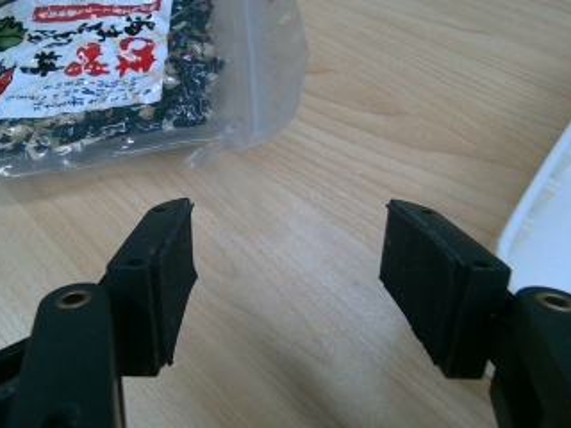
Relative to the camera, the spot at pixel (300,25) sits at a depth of 10 inches.
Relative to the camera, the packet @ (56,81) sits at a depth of 7 inches.
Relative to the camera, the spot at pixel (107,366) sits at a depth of 2 inches.
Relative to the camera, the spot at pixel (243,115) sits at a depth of 8 inches.
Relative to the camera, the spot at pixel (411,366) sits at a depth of 6 inches.
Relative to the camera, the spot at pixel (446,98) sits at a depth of 9 inches.
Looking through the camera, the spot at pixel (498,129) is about 8 inches away.
